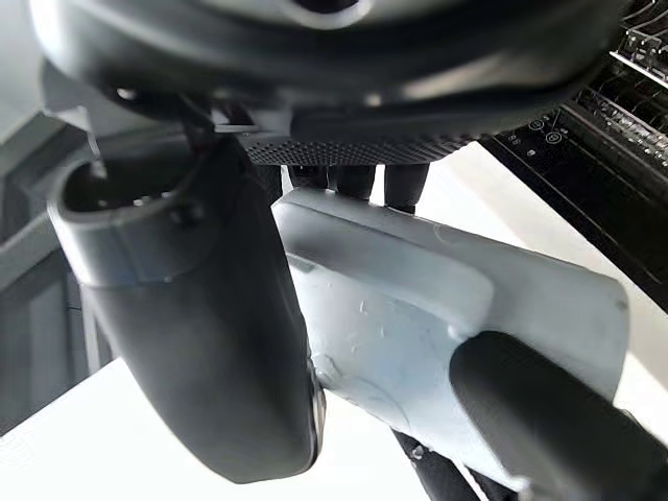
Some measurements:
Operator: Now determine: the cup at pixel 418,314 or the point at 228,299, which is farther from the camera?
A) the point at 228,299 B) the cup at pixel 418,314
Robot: B)
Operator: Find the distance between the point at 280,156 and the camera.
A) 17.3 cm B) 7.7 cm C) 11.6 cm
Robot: B)
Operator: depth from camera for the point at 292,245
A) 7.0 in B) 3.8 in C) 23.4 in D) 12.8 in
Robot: B)
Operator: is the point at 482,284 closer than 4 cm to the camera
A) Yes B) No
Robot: B)
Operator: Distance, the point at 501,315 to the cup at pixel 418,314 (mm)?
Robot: 20 mm.
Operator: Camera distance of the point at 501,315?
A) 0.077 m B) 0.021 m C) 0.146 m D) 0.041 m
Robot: A)
